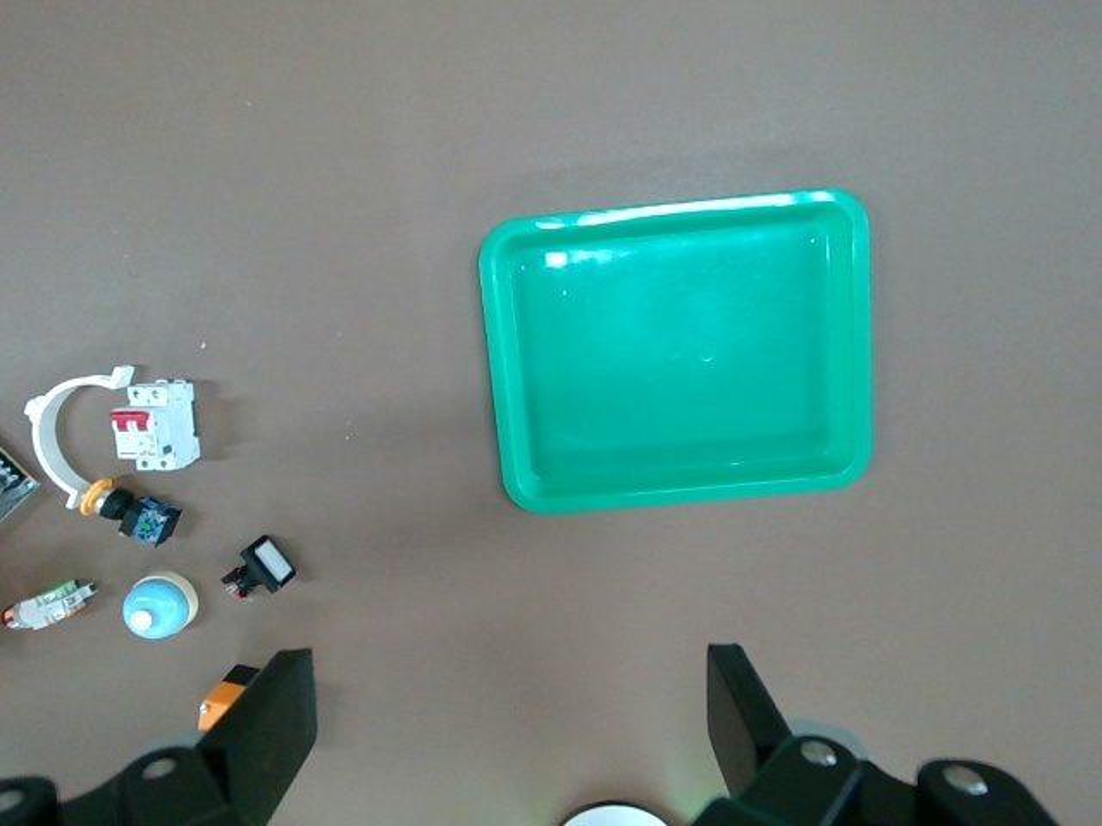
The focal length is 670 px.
1. Do you know how wide the green tray is (m)? Return JSON.
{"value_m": 0.333}
2. For this image, determine the depth of the green tray. Measure in m. Return JSON.
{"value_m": 0.607}
